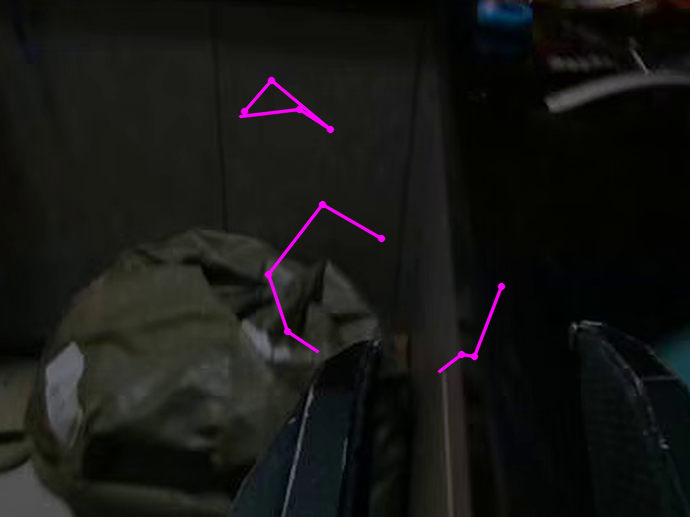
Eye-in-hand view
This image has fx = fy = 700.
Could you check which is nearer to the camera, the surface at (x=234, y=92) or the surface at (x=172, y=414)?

the surface at (x=172, y=414)

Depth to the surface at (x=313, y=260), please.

50.1 inches

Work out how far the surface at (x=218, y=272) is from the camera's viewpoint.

43.0 inches

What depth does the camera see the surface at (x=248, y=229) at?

49.1 inches

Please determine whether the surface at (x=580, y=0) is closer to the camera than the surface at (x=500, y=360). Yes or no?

no

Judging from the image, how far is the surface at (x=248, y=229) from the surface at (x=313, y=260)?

5.0 inches

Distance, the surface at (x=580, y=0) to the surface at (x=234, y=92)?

21.1 inches

